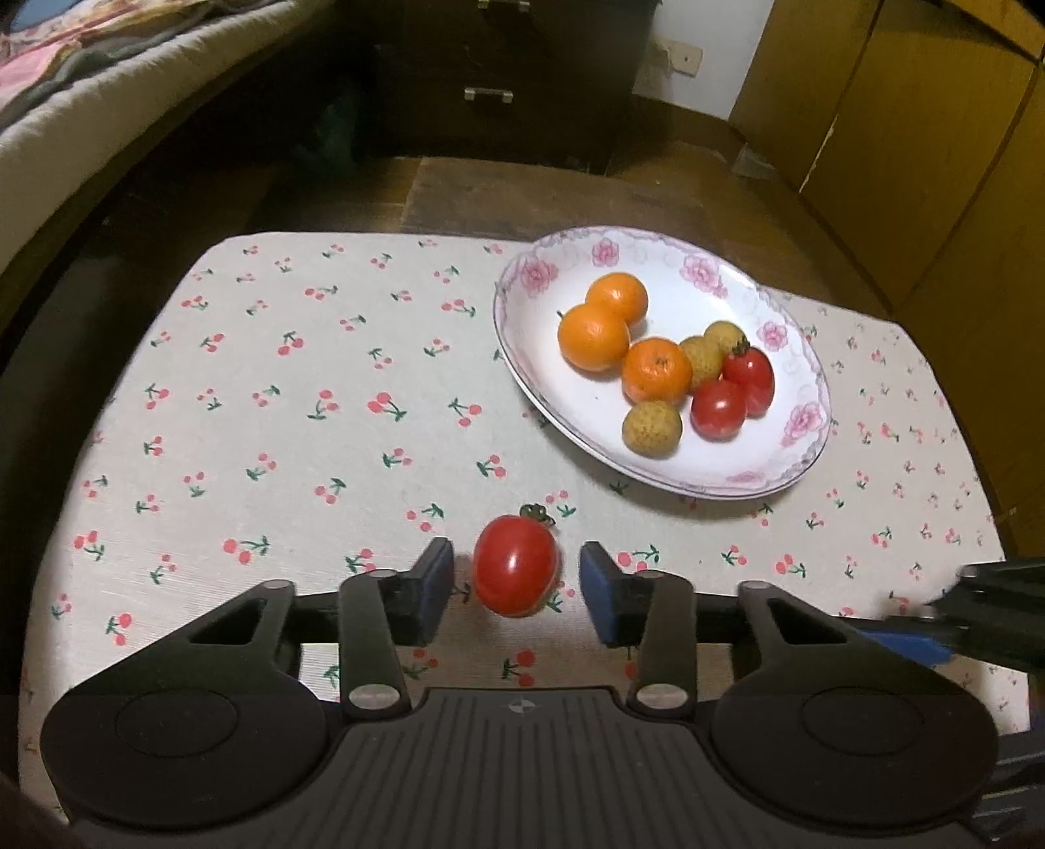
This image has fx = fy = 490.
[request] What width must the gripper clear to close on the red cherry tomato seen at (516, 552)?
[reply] 2.6 cm
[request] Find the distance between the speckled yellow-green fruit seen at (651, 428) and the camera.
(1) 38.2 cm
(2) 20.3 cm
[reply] (2)
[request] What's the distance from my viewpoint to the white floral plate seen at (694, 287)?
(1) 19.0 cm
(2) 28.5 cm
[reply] (2)
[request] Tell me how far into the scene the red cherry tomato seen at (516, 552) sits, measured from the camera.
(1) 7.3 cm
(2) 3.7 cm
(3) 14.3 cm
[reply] (3)
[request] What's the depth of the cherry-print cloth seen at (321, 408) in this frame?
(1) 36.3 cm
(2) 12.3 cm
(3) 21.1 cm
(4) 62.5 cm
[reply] (3)
